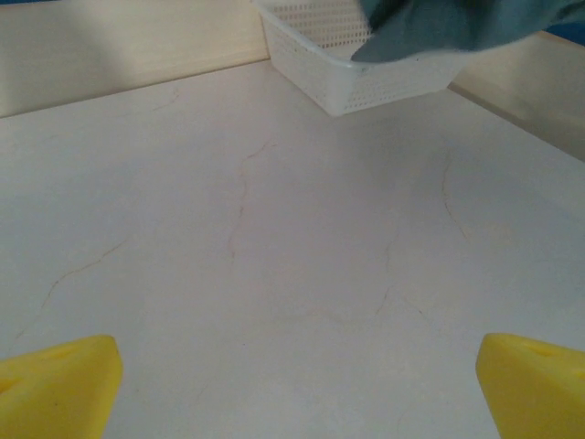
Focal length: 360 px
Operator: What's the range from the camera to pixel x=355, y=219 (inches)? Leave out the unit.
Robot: 16.2
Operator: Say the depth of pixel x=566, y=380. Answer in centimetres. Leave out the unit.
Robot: 6.6
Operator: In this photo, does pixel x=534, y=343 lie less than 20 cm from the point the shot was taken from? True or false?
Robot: True.
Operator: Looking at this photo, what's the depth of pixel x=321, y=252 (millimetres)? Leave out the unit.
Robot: 374
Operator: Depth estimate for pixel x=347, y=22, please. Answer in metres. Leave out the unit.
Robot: 0.703
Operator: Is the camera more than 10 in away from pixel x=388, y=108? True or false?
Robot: True.
